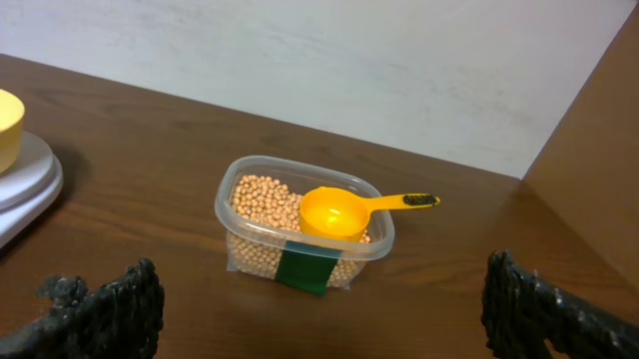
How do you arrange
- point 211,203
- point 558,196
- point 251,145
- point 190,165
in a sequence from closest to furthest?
point 211,203, point 190,165, point 251,145, point 558,196

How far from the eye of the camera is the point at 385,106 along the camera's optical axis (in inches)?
24.11

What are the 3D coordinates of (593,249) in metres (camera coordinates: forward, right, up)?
(0.544, 0.470, -0.122)

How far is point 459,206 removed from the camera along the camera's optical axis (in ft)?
1.715

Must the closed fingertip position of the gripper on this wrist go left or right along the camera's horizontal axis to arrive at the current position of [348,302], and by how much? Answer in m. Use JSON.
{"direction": "right", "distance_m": 0.030}

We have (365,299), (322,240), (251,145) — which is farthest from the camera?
(251,145)

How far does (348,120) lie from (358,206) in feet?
1.121

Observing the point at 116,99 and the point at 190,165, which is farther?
the point at 116,99

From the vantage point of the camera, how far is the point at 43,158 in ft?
0.993

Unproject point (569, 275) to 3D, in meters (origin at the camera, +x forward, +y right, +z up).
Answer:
(0.448, 0.354, -0.137)

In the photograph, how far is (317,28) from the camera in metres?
0.530

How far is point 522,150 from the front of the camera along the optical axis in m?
0.692

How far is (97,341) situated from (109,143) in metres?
0.417

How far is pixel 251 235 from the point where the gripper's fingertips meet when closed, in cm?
16.1

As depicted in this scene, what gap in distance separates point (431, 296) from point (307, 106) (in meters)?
0.394

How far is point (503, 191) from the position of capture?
0.633 m

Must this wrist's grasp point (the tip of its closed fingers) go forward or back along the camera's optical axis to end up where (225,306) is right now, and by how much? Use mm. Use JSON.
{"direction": "forward", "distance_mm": 168}

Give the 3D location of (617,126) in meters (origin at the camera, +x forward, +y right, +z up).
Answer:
(0.552, 0.518, 0.089)

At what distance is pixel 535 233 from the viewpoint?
20.73 inches

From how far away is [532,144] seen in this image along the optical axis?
2.252 ft

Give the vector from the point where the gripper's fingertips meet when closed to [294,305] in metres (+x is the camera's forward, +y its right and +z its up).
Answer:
(0.186, -0.019, -0.076)

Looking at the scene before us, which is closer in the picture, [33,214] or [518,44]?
[33,214]

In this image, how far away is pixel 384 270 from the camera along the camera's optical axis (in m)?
0.346

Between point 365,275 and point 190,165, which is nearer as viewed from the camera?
point 365,275

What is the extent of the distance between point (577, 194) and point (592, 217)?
0.052 metres

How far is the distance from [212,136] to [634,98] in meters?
0.693

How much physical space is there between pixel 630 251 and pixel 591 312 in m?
0.623
